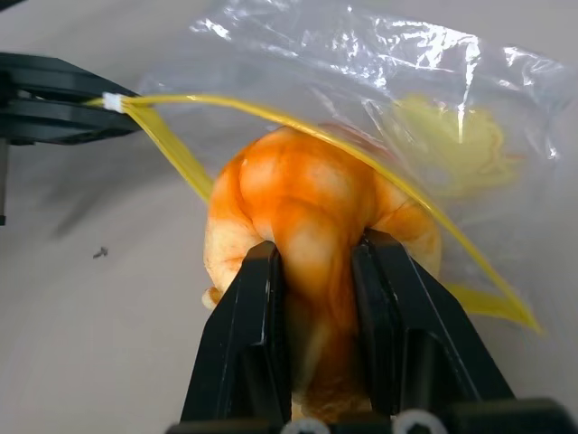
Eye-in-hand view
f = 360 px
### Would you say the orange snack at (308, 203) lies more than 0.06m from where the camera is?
yes

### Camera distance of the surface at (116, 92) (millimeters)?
148mm

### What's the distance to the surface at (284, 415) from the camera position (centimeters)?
6.6cm

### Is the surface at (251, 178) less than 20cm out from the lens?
yes

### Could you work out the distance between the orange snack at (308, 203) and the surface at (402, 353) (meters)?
0.037m

